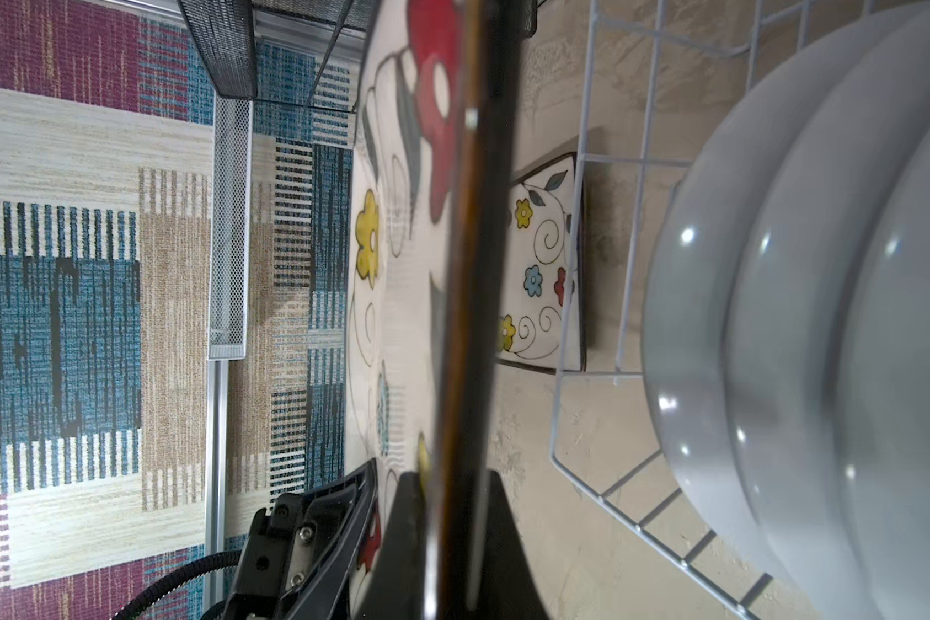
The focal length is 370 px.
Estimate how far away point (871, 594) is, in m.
0.09
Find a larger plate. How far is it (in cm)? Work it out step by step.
Location: (853, 149)
Endpoints: (785, 565), (882, 41)
Size in pixels = sqrt((882 - 785)^2 + (565 - 41)^2) = 533 px
Real size ≈ 13.5 cm
Distance = focal length * real size / size in pixels = 370 * 13.5 / 533 = 9.4 cm
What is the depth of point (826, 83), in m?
0.10
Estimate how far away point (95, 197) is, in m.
0.55
